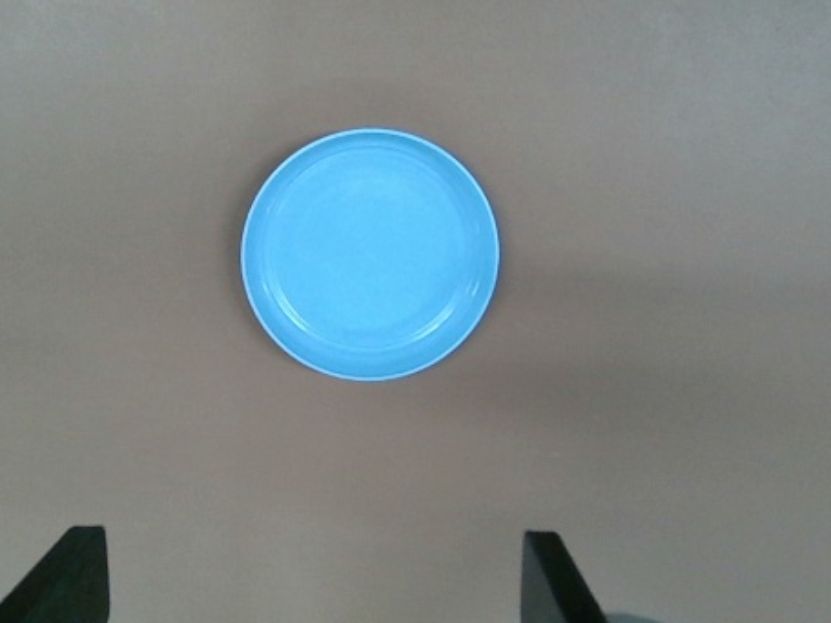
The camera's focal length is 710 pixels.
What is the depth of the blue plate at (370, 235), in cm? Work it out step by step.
True size ≈ 19.7 cm
Opposite edges: (243, 254), (498, 254)
Size in pixels = 498 - 243 = 255 px
Depth = focal length × true size / size in pixels = 710 × 19.7 / 255 = 54.9 cm
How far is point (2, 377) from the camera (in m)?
0.575
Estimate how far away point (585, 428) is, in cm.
60.9
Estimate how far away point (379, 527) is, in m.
0.626
